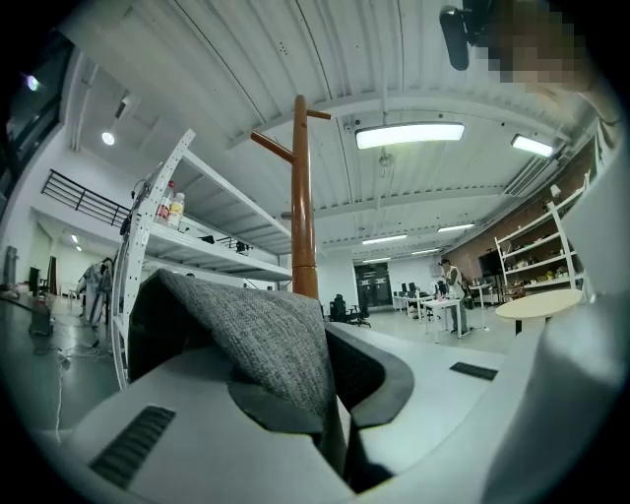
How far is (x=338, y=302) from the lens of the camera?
4.768 meters

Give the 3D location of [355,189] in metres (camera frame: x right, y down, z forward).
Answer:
(0.739, -1.112, 2.513)

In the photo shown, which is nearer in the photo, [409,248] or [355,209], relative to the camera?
[355,209]

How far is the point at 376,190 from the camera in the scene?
2.526m

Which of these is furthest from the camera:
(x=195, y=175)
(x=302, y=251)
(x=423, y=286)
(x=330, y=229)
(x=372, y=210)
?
(x=423, y=286)

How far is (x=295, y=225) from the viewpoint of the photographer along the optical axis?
0.625 ft

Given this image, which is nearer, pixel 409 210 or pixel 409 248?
pixel 409 210

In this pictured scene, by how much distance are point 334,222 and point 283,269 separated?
2.578m

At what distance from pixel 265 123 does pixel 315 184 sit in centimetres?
125.8

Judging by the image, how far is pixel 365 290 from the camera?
5.421 meters

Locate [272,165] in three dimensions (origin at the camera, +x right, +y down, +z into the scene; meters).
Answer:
(-0.605, -1.215, 1.905)

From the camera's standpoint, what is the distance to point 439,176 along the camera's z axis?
2.036 meters

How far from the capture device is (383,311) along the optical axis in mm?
5184

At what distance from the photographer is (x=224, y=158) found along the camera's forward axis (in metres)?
1.615

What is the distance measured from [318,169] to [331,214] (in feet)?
3.640

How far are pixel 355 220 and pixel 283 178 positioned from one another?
6.939 feet

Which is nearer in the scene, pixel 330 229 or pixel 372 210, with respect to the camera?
pixel 372 210

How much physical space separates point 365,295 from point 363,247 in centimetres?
187.6

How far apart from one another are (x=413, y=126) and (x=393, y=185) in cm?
146.3

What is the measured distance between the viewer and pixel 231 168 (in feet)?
5.910

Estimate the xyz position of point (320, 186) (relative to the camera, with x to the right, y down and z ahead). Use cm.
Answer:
(9.7, -110.2, 241.1)

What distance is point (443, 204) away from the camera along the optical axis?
280.2cm

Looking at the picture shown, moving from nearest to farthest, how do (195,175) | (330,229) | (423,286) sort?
(195,175) → (330,229) → (423,286)
